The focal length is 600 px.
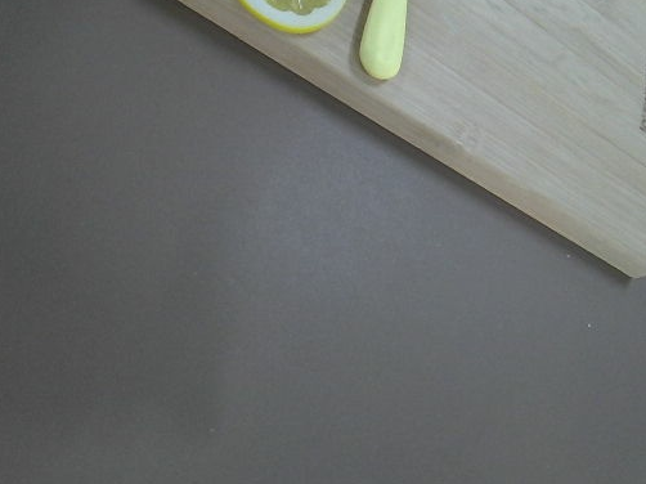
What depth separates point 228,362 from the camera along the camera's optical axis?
238 millimetres

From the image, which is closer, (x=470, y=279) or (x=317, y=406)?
(x=317, y=406)

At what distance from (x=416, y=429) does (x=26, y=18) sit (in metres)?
0.24

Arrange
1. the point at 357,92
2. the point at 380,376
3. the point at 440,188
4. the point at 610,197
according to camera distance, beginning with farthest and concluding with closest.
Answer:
the point at 610,197 → the point at 440,188 → the point at 357,92 → the point at 380,376

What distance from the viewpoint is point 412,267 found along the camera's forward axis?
0.962 ft

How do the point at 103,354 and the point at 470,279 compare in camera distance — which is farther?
the point at 470,279

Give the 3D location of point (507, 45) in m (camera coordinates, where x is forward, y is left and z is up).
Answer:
(0.345, -0.104, 0.110)

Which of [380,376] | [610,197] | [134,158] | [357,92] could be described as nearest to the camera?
[134,158]

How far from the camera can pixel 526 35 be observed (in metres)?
0.35

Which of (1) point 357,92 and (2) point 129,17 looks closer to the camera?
(2) point 129,17

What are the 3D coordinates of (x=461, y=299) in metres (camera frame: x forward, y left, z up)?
(0.301, -0.069, -0.029)

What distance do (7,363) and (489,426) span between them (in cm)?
21.3

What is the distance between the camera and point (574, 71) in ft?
1.20

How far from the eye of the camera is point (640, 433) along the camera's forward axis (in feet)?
1.09

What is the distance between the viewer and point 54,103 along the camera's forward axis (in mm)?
236

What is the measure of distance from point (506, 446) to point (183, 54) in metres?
0.24

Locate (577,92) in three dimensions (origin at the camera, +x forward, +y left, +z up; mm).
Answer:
(362, -150, 88)

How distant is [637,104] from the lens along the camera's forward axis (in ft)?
1.26

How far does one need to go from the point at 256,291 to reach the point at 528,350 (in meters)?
0.15

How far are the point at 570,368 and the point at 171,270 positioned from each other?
21.8cm

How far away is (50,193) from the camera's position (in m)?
0.23

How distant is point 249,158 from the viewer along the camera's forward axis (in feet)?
0.88

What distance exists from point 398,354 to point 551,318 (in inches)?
4.01
